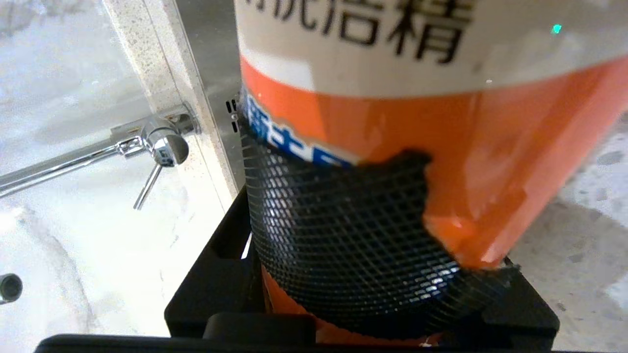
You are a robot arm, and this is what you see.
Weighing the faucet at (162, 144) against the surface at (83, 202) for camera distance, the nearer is the faucet at (162, 144).
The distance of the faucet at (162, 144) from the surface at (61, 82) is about 158 mm.
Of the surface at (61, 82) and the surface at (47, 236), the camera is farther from the surface at (47, 236).
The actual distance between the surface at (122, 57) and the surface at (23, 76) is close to 111 mm.
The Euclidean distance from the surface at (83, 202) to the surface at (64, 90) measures 168 mm.
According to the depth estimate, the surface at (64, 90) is 411 mm from the camera.
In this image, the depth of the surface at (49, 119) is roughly 413 mm.
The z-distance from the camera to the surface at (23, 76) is 385 mm.
